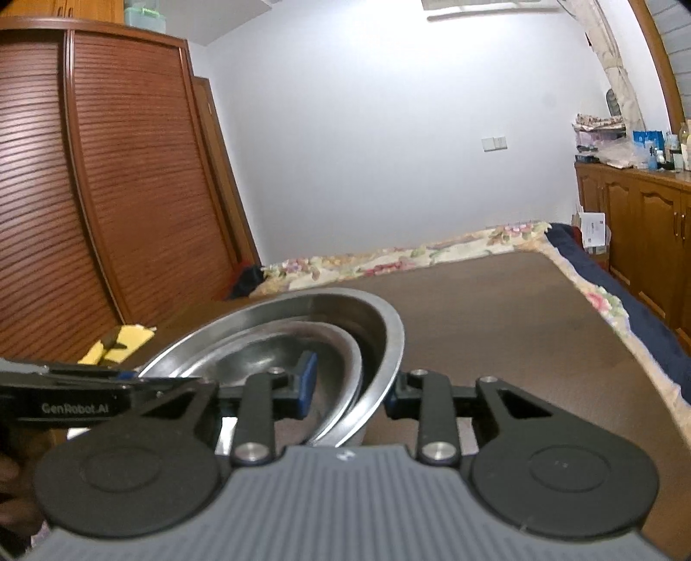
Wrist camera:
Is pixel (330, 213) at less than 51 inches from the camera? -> no
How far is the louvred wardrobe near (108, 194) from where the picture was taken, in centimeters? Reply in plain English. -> The estimated depth of the louvred wardrobe near (108, 194) from the camera is 81.1 centimeters.
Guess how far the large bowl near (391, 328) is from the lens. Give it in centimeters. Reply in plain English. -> Along the camera's viewing axis, the large bowl near (391, 328) is 14.4 centimeters out.
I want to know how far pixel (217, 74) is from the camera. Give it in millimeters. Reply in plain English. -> The distance from the camera to pixel (217, 74) is 2000 millimeters.
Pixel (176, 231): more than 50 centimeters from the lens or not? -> yes
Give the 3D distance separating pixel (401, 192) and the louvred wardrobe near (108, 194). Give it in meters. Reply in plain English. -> Going straight from pixel (401, 192) to the louvred wardrobe near (108, 194) covers 1.707 meters.
